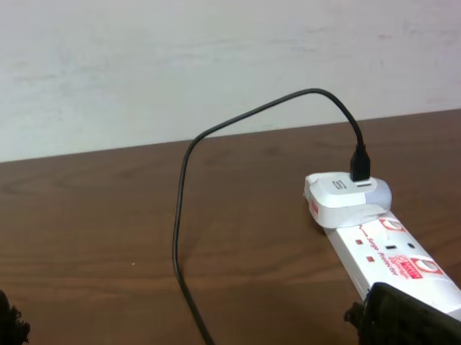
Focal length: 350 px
Q1. Hit the white adapter block located at column 382, row 254 sideways toward the farthest side edge of the frame. Which way is that, right or left?
A1. left

Q2. If the camera swivels sideways, in which direction, left or right, is the white adapter block located at column 382, row 254 lost before it is ever centred?
A2. left

Q3. Suppose the black plug and a cup placed at the exact middle of the image trade positions. Which way does the cup travel, left or right?
A3. right

